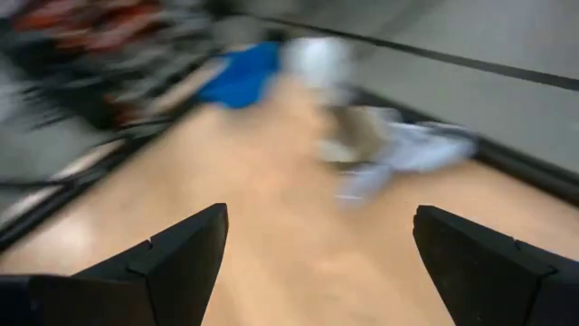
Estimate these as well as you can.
The distance between the lens and the spot at [450, 304] is eight centimetres.
In this photo, of the spot at [310, 212] and the spot at [246, 132], the one closer to the camera is the spot at [310, 212].
Looking through the camera, the spot at [407, 112] is about thirty-seven centimetres away.
Along the camera's viewing axis, the spot at [506, 86] is one hundred forty-three centimetres out.
The estimated depth of the spot at [509, 178] from the camera is twenty-nine centimetres.
The picture puts the spot at [201, 223] at a depth of eight centimetres.
